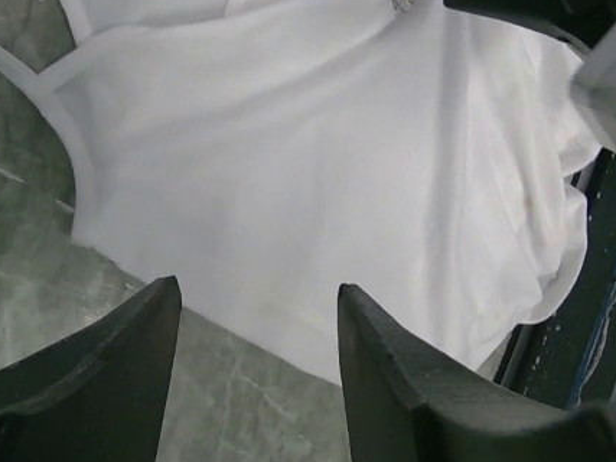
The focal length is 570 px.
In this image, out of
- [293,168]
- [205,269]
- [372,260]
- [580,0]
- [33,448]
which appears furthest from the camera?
[372,260]

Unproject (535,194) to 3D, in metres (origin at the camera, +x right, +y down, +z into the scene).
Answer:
(0.154, -0.025, 0.390)

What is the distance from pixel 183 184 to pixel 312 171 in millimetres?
74

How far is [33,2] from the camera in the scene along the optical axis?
21.5 centimetres

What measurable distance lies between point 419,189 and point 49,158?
21.0 cm

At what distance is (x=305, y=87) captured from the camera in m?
0.291

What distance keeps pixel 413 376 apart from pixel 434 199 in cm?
27.6

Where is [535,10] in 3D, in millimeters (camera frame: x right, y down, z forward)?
(104, -101, 261)

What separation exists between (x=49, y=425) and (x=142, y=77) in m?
0.198

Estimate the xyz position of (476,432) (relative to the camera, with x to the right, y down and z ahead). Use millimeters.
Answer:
(14, 16, 46)

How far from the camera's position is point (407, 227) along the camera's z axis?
1.120 feet

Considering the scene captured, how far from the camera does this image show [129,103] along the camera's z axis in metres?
0.237

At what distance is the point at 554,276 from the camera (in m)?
0.404

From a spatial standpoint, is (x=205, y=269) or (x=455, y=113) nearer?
(x=205, y=269)

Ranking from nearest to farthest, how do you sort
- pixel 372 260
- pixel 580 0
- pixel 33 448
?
pixel 33 448, pixel 580 0, pixel 372 260

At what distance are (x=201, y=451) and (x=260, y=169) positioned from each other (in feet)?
0.465

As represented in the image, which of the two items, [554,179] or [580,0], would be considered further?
[554,179]

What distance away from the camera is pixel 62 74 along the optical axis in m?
0.220

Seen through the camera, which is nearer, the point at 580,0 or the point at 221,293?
the point at 580,0

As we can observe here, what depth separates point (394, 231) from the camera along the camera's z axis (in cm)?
33.5

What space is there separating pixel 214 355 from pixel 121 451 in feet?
0.587

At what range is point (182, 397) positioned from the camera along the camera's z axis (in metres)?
0.267

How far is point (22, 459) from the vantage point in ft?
0.199
